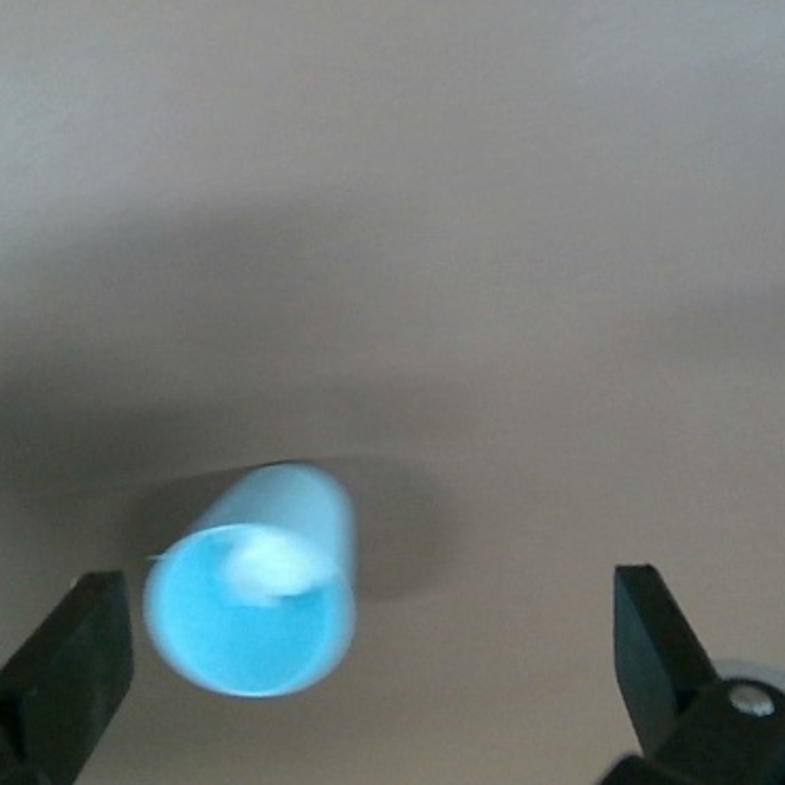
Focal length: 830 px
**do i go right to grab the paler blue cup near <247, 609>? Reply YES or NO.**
NO.

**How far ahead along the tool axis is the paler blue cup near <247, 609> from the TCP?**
Around 19.1 centimeters.

